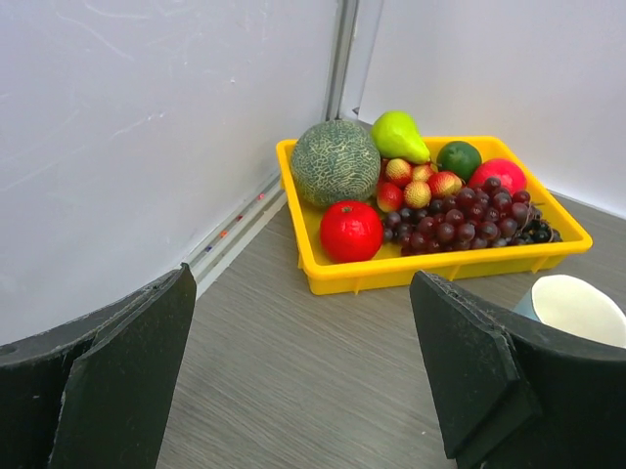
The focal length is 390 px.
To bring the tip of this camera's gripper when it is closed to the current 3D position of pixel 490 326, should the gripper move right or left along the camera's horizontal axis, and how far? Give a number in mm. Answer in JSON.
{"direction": "right", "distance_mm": 45}

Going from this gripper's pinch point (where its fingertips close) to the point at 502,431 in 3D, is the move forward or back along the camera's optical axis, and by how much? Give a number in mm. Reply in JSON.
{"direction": "back", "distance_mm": 66}

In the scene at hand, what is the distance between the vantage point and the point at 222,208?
55.2 cm

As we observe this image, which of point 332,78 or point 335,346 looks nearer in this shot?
point 335,346

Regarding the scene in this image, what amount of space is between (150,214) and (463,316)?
38.6 cm

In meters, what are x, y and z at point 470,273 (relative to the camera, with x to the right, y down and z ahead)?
(0.195, 0.045, 0.476)

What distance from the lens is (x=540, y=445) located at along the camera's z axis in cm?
7.3

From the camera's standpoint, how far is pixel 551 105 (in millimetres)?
595

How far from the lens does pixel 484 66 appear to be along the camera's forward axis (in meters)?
0.61

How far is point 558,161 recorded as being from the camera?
25.14 inches

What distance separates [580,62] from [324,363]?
55.6 cm

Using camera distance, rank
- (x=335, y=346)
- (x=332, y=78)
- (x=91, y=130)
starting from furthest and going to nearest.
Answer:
(x=332, y=78), (x=335, y=346), (x=91, y=130)

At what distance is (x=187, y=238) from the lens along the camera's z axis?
1.646 ft

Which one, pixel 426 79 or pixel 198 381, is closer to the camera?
pixel 198 381

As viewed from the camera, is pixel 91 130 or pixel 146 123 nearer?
pixel 91 130

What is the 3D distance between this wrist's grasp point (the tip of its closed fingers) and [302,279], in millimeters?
314

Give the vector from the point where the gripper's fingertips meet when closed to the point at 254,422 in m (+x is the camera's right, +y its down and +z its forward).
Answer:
(-0.050, 0.150, 0.195)

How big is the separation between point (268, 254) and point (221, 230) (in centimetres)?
10.0

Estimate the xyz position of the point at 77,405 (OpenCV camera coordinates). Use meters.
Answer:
(-0.046, 0.033, 0.073)

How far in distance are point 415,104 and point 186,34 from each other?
1.502ft

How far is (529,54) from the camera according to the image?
0.57 metres

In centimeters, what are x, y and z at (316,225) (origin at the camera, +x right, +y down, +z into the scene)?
(0.3, -1.5, 51.9)

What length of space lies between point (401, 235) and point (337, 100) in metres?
0.38

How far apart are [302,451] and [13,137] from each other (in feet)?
1.08

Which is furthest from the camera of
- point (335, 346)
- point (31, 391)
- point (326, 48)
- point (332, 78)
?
point (332, 78)

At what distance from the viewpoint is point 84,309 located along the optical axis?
0.39 m

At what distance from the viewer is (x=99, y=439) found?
81 mm
